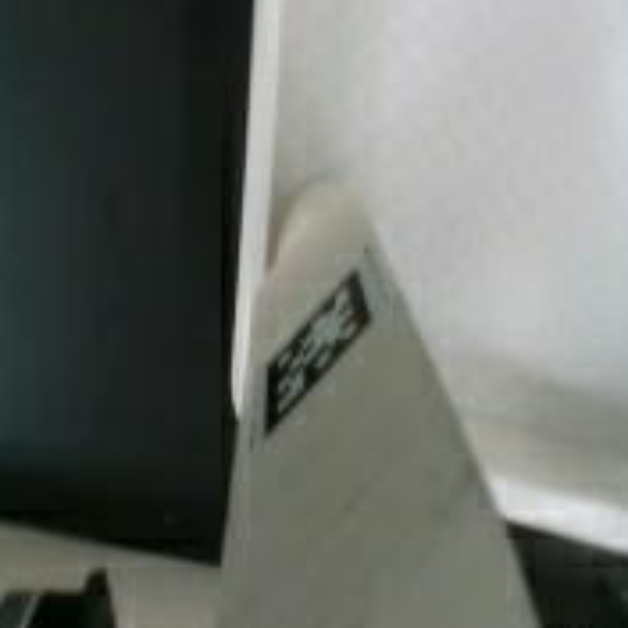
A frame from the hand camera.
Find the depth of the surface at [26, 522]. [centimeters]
19.2

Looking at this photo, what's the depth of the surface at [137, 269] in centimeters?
17.9

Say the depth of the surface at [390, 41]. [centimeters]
16.6

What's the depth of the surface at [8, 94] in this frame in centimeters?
16.9

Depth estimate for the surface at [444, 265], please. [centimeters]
17.7

